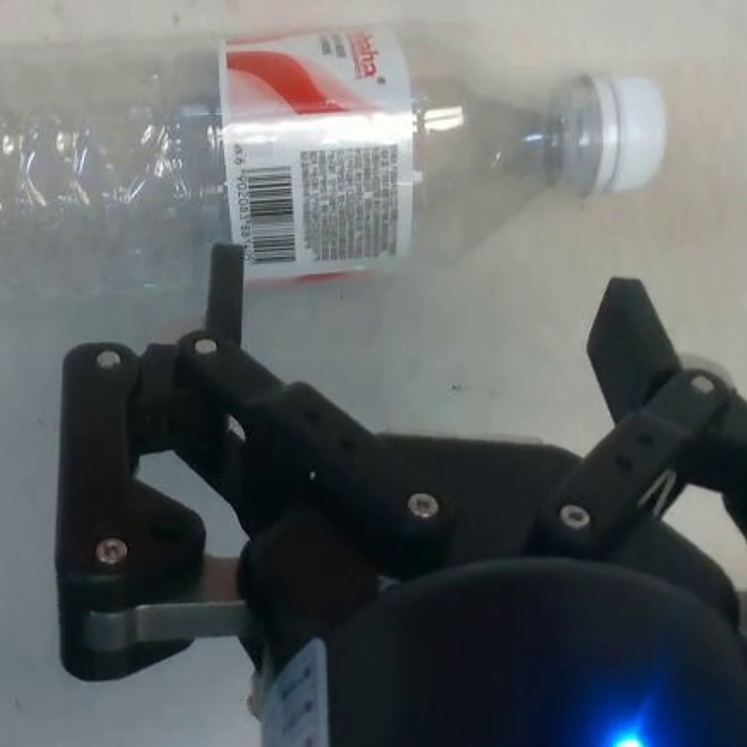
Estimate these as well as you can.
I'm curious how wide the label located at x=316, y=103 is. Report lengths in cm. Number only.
4.7
